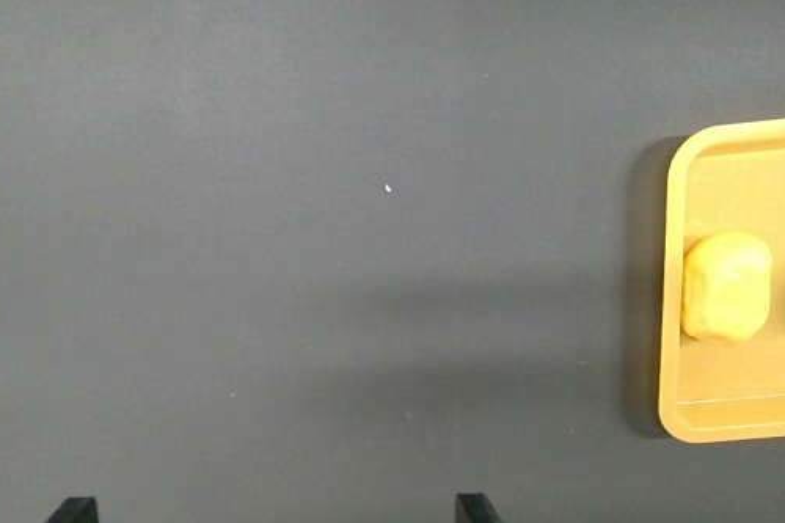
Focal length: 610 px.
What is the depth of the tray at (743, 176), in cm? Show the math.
Physical size: about 26.0 cm
Edges: (737, 124), (737, 438)
Size in pixels = 438 - 124 = 314 px
Depth = focal length * physical size / size in pixels = 610 * 26.0 / 314 = 50.5 cm
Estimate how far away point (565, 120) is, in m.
0.481
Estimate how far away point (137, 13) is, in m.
0.469
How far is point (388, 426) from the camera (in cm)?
54.6
